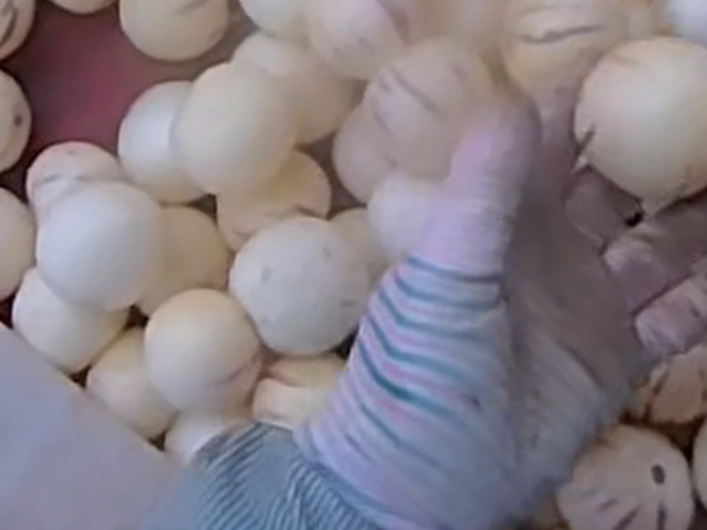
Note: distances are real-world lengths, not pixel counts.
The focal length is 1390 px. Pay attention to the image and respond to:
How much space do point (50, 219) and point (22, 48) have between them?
3.81 inches

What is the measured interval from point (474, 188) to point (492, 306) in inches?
1.27

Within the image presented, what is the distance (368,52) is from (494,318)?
163mm

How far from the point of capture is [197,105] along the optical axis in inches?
21.00

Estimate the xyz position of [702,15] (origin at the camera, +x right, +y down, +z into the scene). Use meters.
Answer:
(0.122, -0.089, 0.510)

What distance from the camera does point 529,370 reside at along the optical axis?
1.381 ft

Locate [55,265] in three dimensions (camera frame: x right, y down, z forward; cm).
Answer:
(-11.7, 0.1, 54.0)

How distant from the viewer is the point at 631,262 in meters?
0.436

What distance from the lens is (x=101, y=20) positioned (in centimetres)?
60.4

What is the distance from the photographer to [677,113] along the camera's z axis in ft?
1.346

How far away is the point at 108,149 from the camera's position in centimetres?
58.1

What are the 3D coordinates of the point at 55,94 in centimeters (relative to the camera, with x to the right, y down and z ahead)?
(-13.2, -7.6, 60.8)

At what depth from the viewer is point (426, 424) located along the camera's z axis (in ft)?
1.269

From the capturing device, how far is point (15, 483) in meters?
0.576

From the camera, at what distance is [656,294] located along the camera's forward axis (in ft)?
1.435
